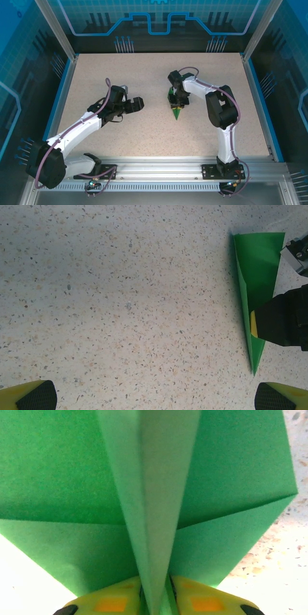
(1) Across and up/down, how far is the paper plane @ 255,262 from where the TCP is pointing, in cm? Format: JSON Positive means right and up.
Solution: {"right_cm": 14.0, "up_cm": 0.7}
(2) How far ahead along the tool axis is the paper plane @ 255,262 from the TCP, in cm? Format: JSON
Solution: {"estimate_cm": 23.0}
